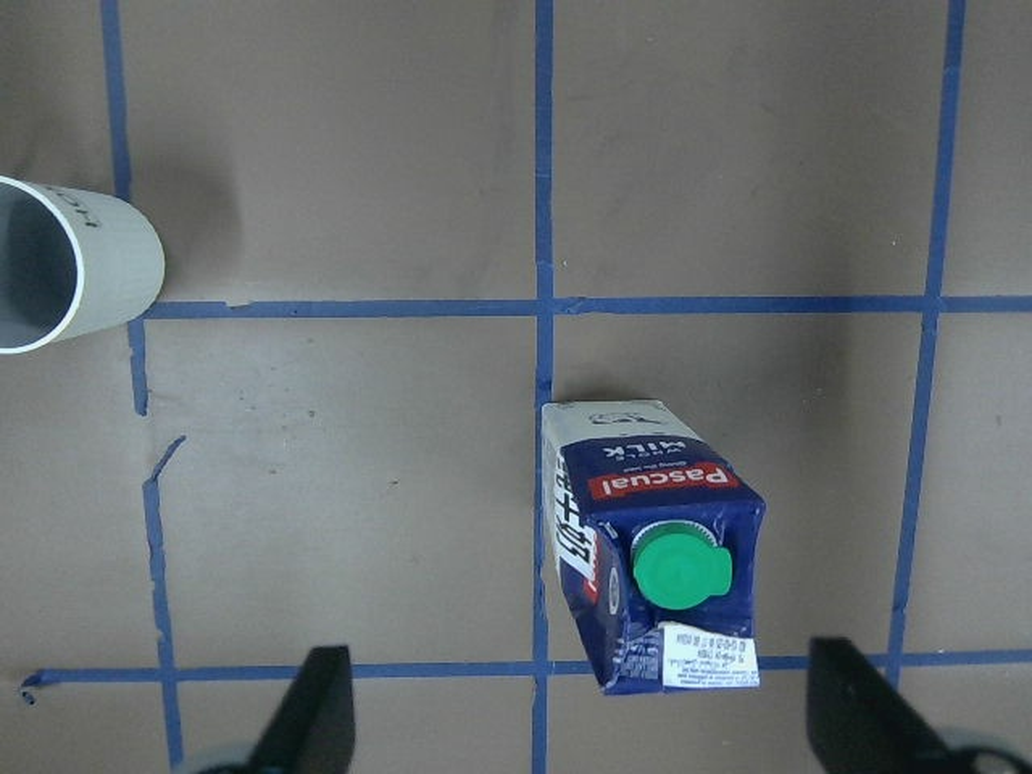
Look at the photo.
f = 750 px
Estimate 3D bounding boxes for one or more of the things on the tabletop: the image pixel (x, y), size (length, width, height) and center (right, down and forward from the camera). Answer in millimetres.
- blue milk carton: [653, 534]; [78, 77, 203]; [54, 57, 372] mm

